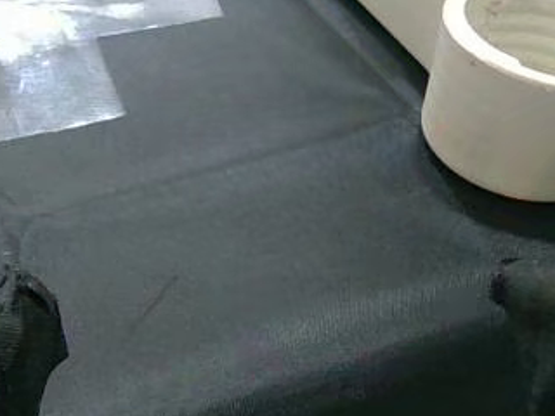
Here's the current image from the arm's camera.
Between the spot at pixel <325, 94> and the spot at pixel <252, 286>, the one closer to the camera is the spot at pixel <252, 286>.
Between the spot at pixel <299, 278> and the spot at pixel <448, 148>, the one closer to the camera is the spot at pixel <299, 278>.
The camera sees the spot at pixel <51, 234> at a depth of 192mm.
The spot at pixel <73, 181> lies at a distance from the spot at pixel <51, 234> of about 23mm.
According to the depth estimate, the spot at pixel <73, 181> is 209mm from the camera.
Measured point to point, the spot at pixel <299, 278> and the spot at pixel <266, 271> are 9mm apart.
